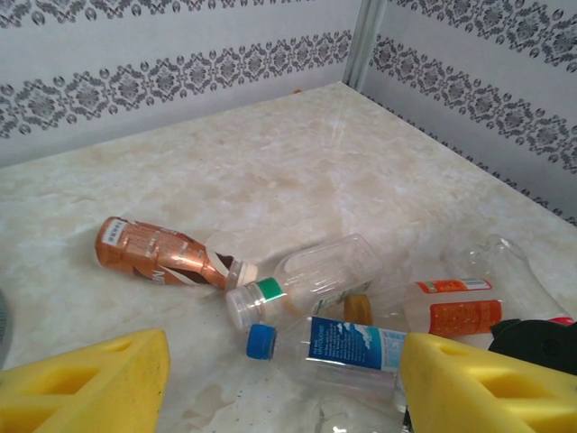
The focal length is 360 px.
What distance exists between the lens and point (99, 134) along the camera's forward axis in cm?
55.0

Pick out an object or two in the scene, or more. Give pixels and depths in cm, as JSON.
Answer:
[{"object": "brown bottle", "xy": [158, 255], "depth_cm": 35.0}]

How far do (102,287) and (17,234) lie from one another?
13.3cm

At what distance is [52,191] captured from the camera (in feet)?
1.518

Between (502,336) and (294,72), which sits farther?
(294,72)

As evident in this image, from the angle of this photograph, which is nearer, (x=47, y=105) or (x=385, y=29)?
(x=47, y=105)

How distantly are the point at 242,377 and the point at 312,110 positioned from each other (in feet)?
1.735

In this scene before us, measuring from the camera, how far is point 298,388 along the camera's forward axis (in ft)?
1.076

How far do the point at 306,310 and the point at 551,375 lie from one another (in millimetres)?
328

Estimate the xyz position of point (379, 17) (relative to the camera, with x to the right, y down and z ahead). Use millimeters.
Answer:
(203, -424, 739)

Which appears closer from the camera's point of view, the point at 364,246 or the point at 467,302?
the point at 467,302

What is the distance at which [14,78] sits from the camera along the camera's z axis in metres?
0.440

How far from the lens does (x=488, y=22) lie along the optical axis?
23.52 inches

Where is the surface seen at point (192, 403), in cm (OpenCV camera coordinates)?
(-7.9, 16.1, 30.8)

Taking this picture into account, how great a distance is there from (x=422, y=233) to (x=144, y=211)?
377 mm

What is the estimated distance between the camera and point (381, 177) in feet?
1.884

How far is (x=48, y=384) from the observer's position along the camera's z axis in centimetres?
7.0

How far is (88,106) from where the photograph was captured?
1.697 feet
